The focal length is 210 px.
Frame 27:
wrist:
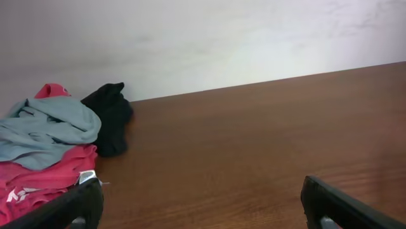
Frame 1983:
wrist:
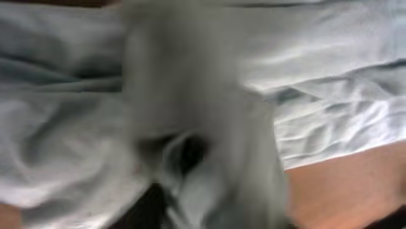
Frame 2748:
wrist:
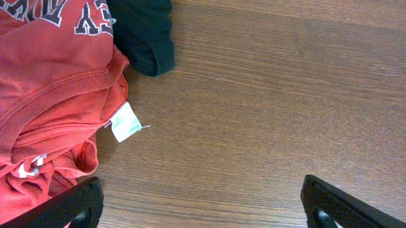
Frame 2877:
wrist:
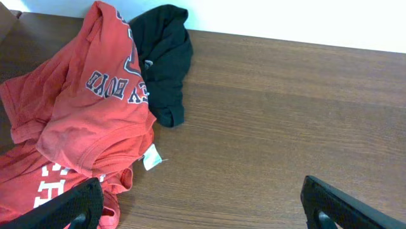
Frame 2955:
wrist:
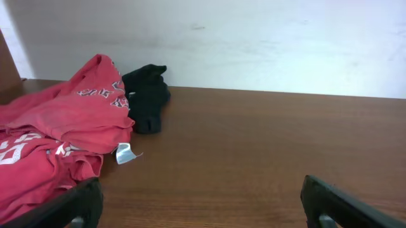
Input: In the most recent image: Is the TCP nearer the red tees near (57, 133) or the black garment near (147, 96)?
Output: the red tees
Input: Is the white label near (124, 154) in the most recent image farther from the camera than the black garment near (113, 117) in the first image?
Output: no
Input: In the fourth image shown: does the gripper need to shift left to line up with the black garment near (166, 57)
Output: yes
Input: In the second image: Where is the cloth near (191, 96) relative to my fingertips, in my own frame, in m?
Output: left by 0.01 m, up by 0.03 m, forward by 0.03 m
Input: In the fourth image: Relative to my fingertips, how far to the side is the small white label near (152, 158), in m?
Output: left by 0.09 m
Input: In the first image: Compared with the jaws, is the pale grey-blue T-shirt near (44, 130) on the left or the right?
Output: left
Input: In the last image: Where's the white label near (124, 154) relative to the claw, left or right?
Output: left
